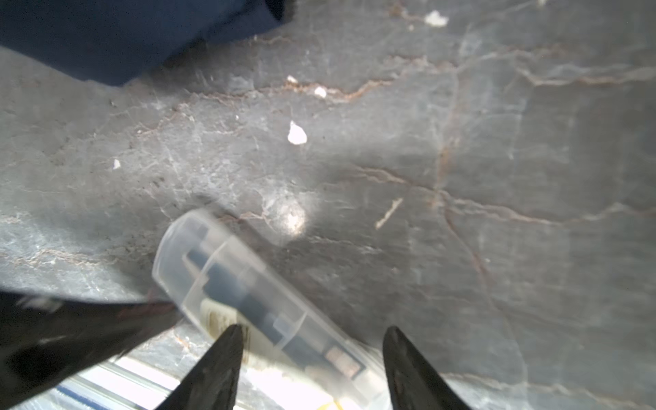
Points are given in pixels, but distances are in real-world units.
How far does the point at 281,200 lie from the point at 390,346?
2.69 inches

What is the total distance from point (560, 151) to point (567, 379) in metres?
0.081

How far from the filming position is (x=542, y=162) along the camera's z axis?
7.2 cm

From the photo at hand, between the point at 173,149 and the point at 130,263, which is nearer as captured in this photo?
the point at 173,149

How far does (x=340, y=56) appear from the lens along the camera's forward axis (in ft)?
0.258

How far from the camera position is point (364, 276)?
0.097 metres

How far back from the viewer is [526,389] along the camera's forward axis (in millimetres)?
91

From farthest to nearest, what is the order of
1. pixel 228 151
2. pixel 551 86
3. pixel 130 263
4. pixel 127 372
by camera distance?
pixel 127 372 → pixel 130 263 → pixel 228 151 → pixel 551 86

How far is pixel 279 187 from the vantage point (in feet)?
0.318

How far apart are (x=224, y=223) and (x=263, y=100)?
0.055 meters

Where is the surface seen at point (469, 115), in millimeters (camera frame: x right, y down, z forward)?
(50, -27, 74)

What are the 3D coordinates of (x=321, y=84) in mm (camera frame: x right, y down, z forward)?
(2, -40, 83)

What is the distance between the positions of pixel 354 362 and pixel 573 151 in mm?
111

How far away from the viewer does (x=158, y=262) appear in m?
0.126

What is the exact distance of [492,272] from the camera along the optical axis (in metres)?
0.084

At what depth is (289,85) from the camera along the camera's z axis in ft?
0.280

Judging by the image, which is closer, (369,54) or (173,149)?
(369,54)
